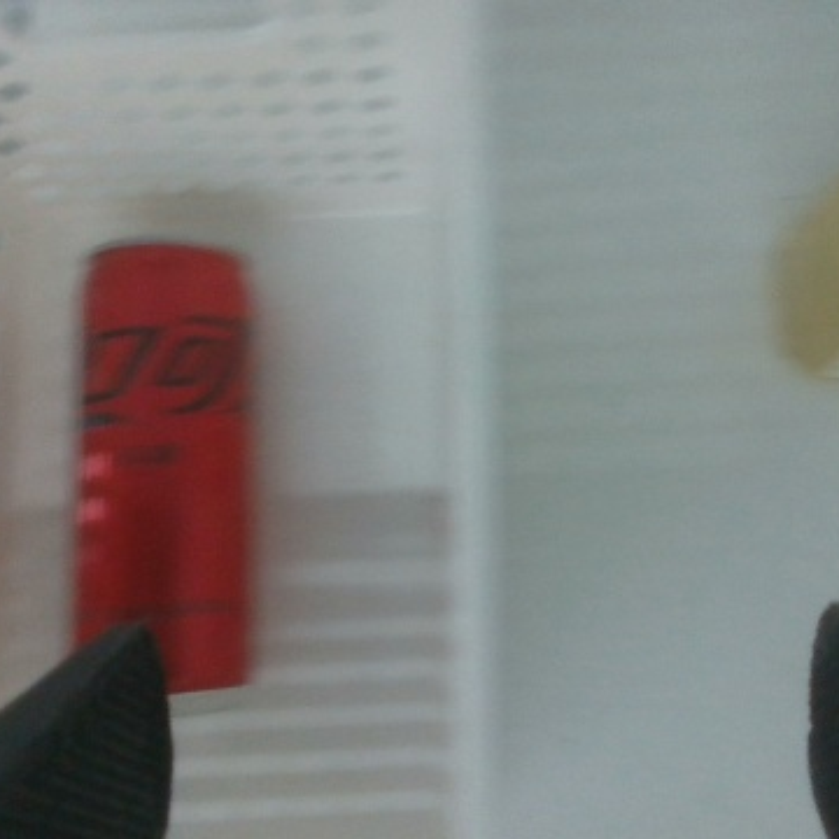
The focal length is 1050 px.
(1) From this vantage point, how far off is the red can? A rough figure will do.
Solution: It's roughly 12 inches from the lens.
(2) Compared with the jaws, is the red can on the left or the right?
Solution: That's left.
